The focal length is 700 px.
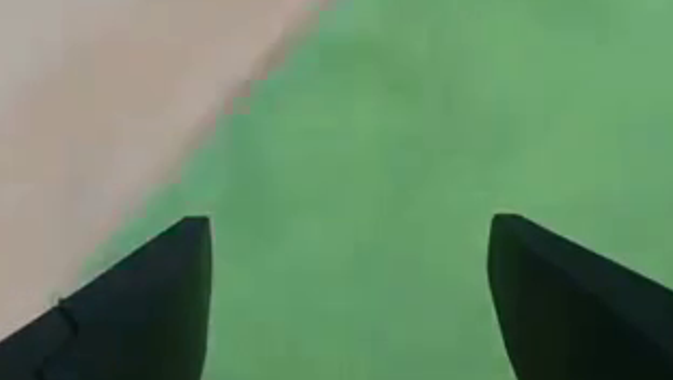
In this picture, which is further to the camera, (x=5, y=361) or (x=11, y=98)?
(x=11, y=98)

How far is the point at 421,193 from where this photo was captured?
199mm

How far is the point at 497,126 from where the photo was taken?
207 millimetres

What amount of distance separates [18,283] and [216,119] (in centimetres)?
6.8

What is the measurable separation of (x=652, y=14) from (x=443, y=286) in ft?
0.38

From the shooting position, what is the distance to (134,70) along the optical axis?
0.652 ft

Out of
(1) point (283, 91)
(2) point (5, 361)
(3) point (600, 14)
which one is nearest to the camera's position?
(2) point (5, 361)

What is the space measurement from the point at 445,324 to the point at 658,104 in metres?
0.10

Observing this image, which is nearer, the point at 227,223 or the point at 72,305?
the point at 72,305

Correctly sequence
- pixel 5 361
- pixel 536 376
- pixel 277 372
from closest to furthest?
pixel 5 361 < pixel 536 376 < pixel 277 372

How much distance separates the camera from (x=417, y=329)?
188 millimetres

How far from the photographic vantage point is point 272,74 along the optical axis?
8.01 inches

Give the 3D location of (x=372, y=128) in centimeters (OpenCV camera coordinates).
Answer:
(1.0, -1.8, 20.2)

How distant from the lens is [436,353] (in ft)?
0.61

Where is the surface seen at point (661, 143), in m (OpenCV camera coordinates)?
(0.096, -0.014, 0.212)

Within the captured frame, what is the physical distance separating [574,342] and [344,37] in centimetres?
14.3

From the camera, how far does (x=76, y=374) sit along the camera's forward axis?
6.0 centimetres

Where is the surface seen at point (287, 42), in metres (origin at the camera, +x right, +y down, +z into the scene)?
(-0.015, -0.045, 0.207)

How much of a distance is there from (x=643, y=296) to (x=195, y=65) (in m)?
0.15

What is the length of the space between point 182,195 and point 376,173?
0.179 ft

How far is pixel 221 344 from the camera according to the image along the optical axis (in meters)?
0.18

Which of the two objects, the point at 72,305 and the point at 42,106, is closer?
the point at 72,305

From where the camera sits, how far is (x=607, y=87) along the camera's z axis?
215 millimetres
